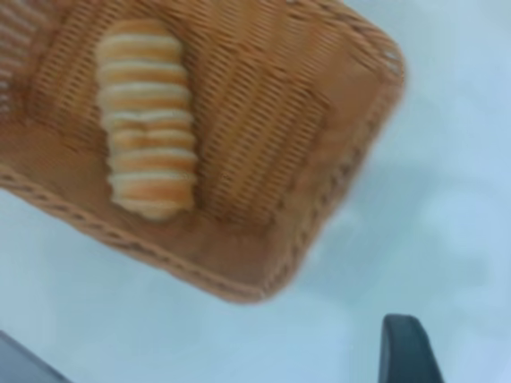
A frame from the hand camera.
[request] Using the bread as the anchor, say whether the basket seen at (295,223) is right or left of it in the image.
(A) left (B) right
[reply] B
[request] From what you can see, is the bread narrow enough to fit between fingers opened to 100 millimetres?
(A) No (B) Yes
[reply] B
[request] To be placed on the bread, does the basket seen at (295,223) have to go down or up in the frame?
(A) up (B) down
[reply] A
